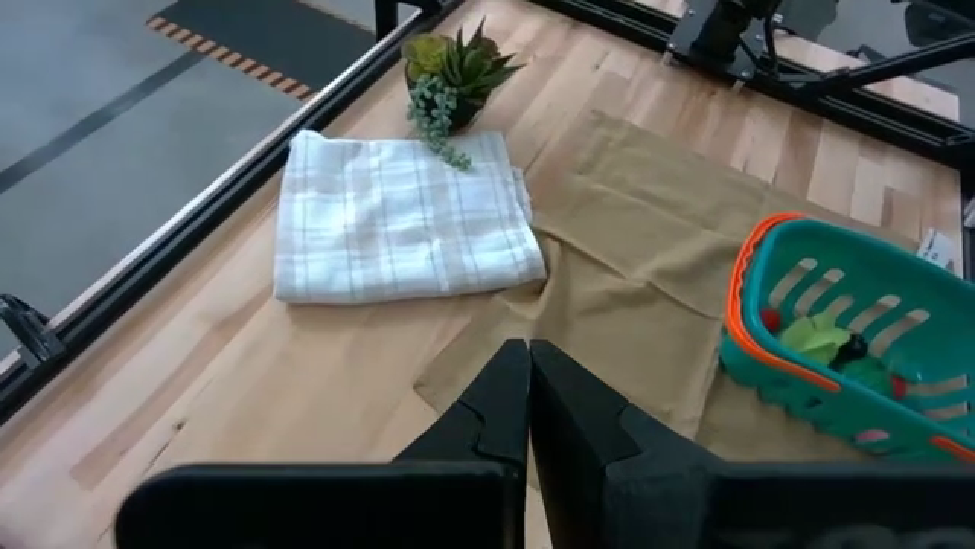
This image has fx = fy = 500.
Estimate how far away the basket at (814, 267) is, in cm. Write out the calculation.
Real span: about 17.4 cm
Opposite edges: (830, 434), (893, 246)
Apparent span = sqrt((893 - 830)^2 + (434 - 246)^2) = 198 px
Distance from the camera = focal length * real span / apparent span = 500 * 17.4 / 198 = 43.9 cm
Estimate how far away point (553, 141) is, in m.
0.60
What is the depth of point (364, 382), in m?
0.42
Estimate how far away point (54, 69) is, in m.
1.78
